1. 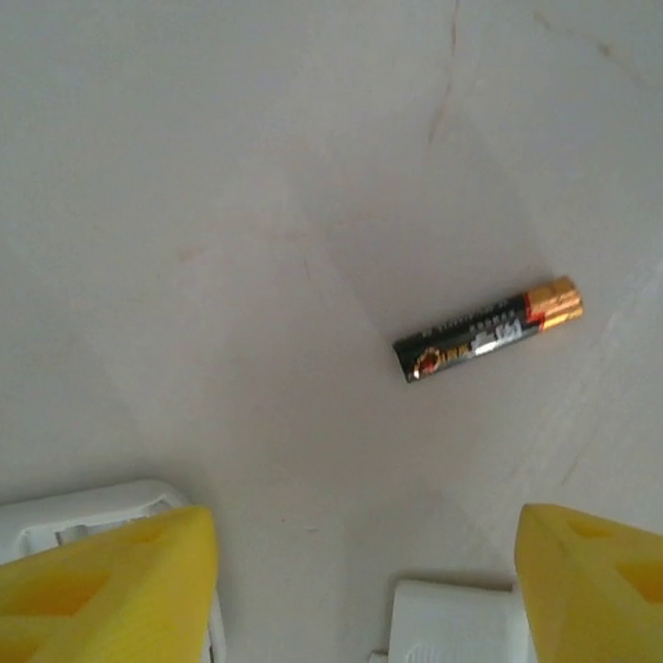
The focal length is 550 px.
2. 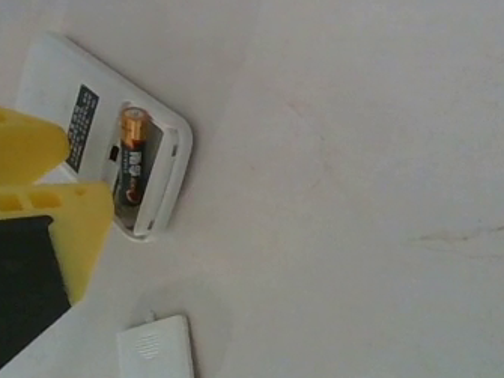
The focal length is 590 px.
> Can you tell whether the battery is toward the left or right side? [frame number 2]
left
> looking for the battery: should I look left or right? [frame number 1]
right
